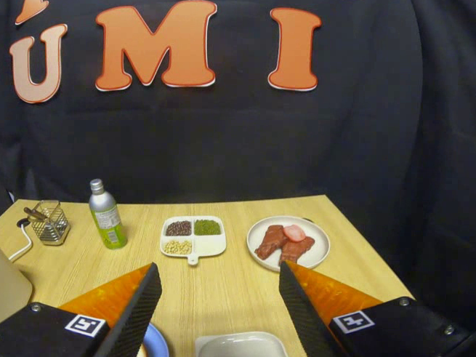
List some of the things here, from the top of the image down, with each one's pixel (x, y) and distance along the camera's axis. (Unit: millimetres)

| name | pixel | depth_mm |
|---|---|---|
| orange letter | [182, 34] | 571 |
| orange letter | [293, 72] | 639 |
| green silver bottle | [102, 205] | 472 |
| metal wire basket | [50, 224] | 487 |
| white divided tray | [203, 246] | 544 |
| white round plate | [319, 251] | 518 |

